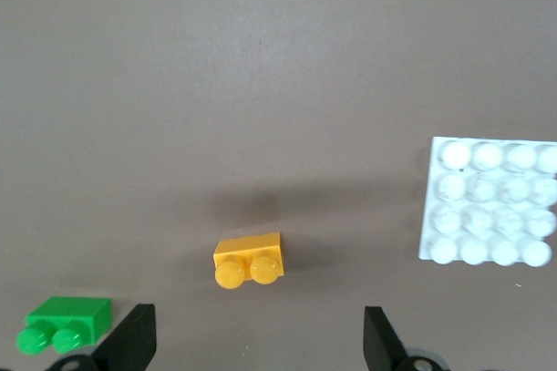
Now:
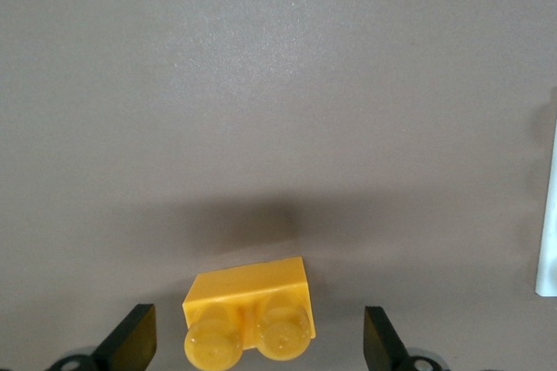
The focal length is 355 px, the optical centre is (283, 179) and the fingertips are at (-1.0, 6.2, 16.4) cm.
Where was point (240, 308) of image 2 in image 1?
[243, 258]
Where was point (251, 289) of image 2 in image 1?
[250, 248]
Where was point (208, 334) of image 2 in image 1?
[227, 269]
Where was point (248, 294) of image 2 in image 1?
[248, 251]
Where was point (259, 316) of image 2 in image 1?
[253, 262]
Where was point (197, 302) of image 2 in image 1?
[221, 254]
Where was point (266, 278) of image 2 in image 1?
[258, 242]
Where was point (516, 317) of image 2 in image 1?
[406, 271]
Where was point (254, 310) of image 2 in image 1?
[251, 259]
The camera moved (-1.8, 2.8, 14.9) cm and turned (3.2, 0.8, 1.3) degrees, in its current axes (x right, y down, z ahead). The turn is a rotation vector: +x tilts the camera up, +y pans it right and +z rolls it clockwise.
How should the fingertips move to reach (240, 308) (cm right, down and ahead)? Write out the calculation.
In image 1: (243, 258)
Lens distortion: small
With the camera's turn undone = (243, 258) rotated by (-3.2, -0.8, -1.3) degrees = (239, 280)
Disparity in y = 280 - 308 = -28 px
Pixels from centre = 280 - 179 = 101 px
Depth = (focal length * move down - pixels from centre * move ahead) / disparity = (355 * 2.8 - 101 * 14.9) / (-28) = (994 - 1504.9) / (-28) = -510.9 / (-28) = 18.2 cm
Right of the camera = (x - centre x) * depth / focal length = (240 - 283) * 18.2 / 355 = -2.2 cm
Down from the camera = (y - centre y) * depth / focal length = (308 - 179) * 18.2 / 355 = 6.6 cm
Offset = (right, down, depth) - fingertips = (-2.2, 6.6, 18.2) - (-1.0, 6.2, 16.4) = (-1.2, 0.4, 1.8) cm
Is that point where the fingertips would close? no
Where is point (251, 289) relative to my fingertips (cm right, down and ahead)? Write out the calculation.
In image 1: (250, 248)
Lens distortion: small, but the shift is too small to rely on once the turn is undone
Estimated depth: about 17.6 cm
Right of the camera = (x - centre x) * depth / focal length = (251 - 283) * 17.6 / 355 = -1.6 cm
Down from the camera = (y - centre y) * depth / focal length = (289 - 179) * 17.6 / 355 = 5.5 cm
Offset = (right, down, depth) - fingertips = (-1.6, 5.5, 17.6) - (-1.0, 6.2, 16.4) = (-0.6, -0.7, 1.2) cm
Is that point where the fingertips would close? maybe
